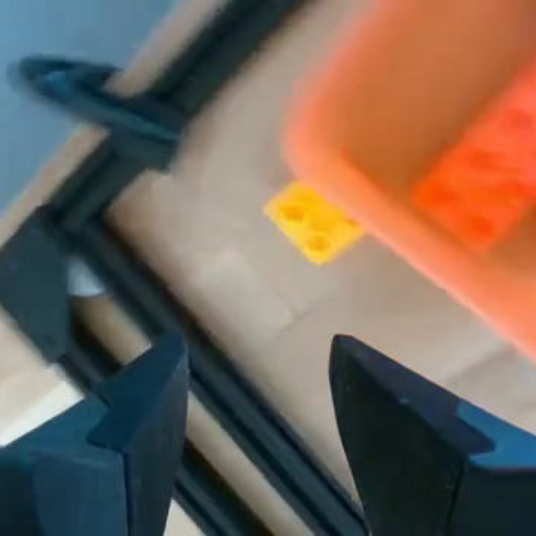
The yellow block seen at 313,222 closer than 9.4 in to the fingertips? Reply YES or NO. YES
